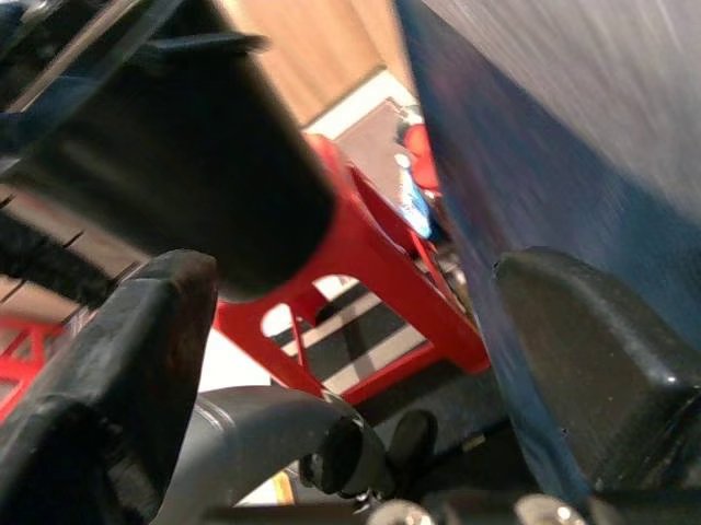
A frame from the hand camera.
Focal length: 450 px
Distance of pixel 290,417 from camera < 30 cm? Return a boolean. False
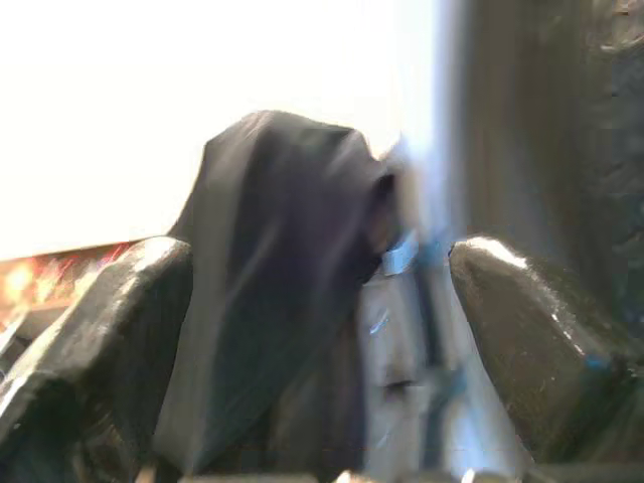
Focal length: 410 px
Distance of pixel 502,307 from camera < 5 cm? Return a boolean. False
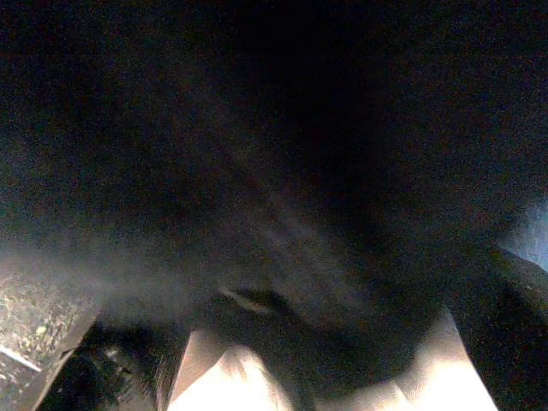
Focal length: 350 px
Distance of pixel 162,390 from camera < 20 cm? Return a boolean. True
